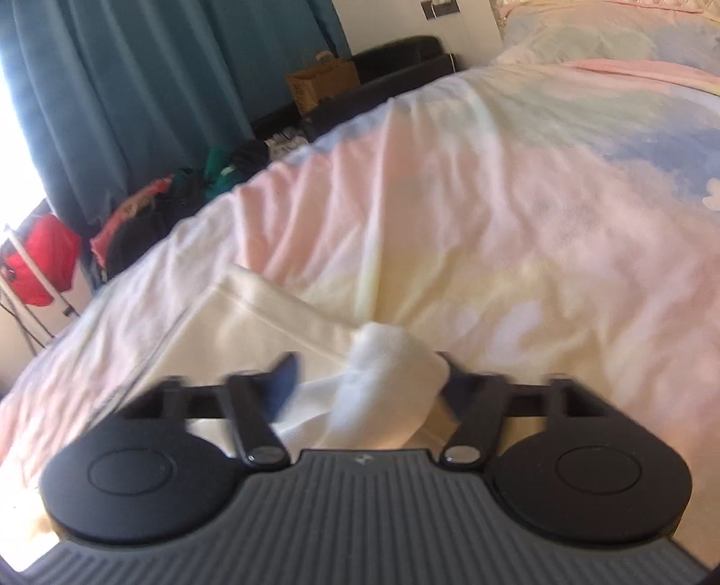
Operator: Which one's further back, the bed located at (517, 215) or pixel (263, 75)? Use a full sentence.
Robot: From the camera's viewpoint, the farther of the bed located at (517, 215) and pixel (263, 75) is pixel (263, 75).
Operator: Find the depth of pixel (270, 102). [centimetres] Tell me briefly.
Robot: The depth of pixel (270, 102) is 119.1 centimetres.
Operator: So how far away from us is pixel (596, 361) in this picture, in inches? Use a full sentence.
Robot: In this image, the depth of pixel (596, 361) is roughly 5.1 inches.
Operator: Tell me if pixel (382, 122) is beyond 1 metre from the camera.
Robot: No
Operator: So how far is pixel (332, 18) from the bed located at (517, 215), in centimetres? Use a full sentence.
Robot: A straight line from pixel (332, 18) to the bed located at (517, 215) would be 147.7 centimetres long.
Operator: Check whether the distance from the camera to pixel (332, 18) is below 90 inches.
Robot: Yes
